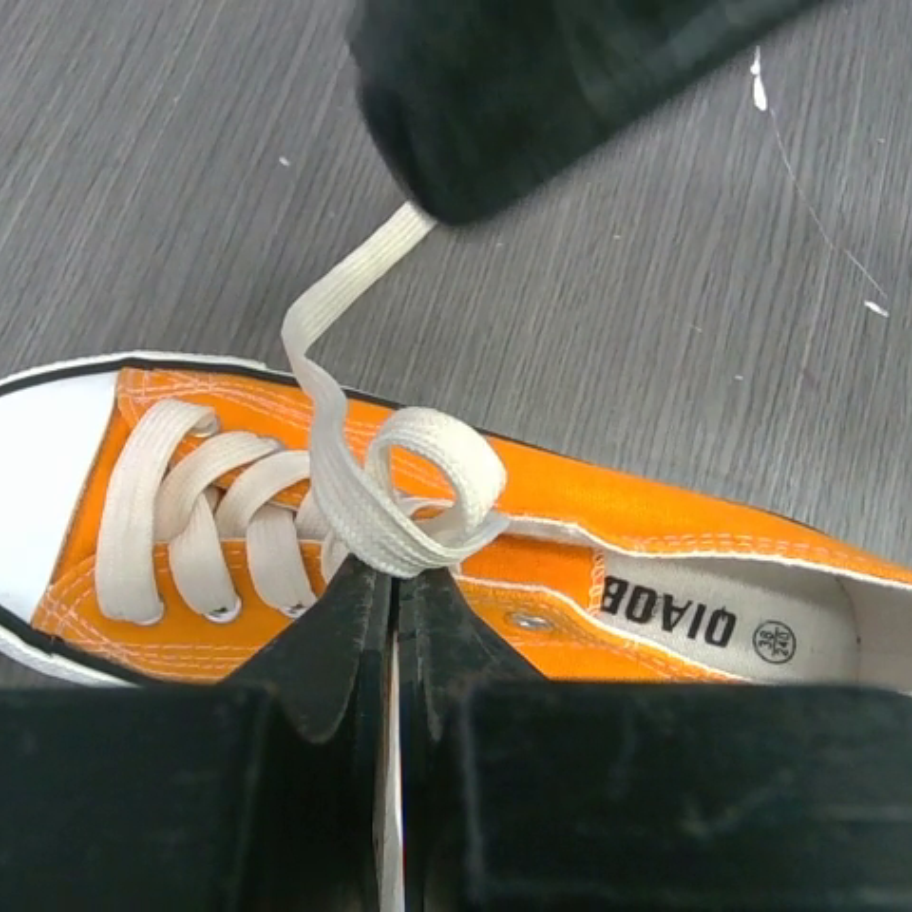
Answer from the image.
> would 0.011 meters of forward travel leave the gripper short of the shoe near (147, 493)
yes
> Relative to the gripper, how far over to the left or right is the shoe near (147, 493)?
0.051 meters to the left
